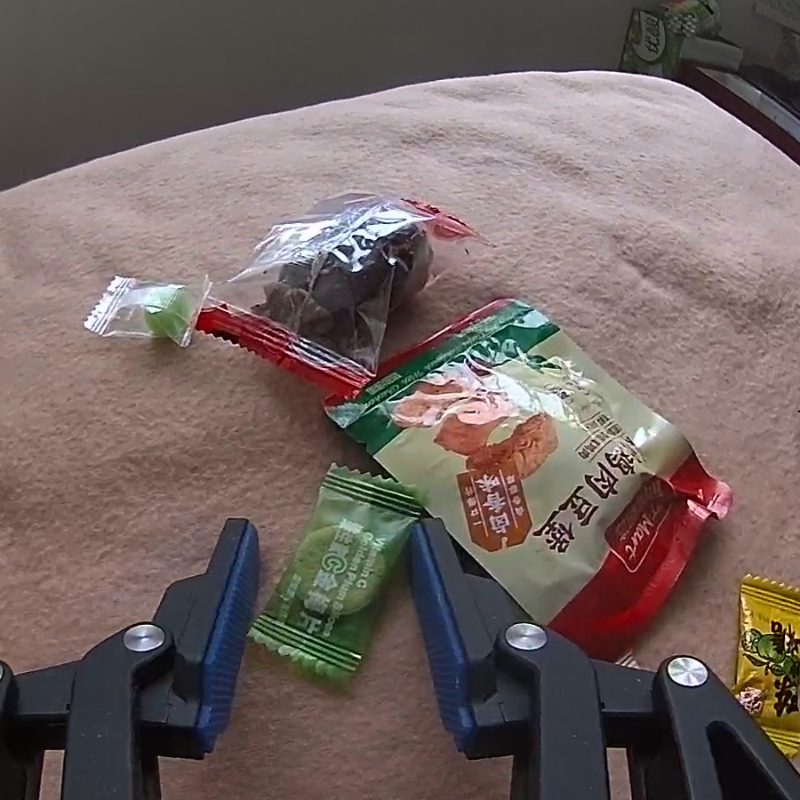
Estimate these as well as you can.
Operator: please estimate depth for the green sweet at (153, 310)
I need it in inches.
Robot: 6.0 in
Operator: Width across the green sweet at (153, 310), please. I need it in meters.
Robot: 0.017 m
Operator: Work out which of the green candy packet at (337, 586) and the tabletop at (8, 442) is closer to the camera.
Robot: the green candy packet
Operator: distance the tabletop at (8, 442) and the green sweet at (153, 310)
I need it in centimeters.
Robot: 5.8 cm
